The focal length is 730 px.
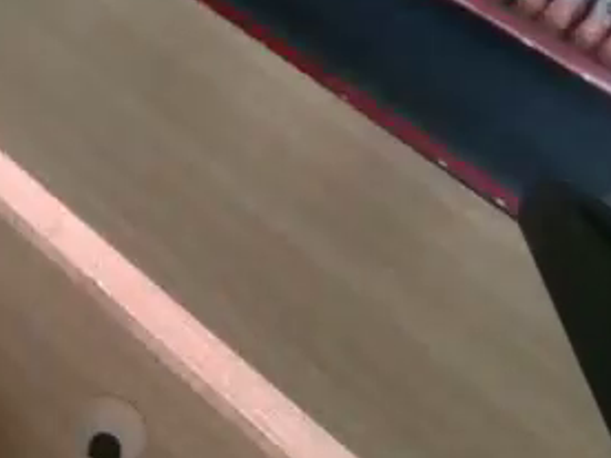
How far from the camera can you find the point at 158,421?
55.7 centimetres

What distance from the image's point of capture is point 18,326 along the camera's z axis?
56.0 cm

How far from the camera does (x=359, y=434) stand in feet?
0.951

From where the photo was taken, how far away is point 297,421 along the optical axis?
0.285 meters

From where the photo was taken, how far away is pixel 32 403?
517 millimetres

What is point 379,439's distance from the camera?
0.961 ft
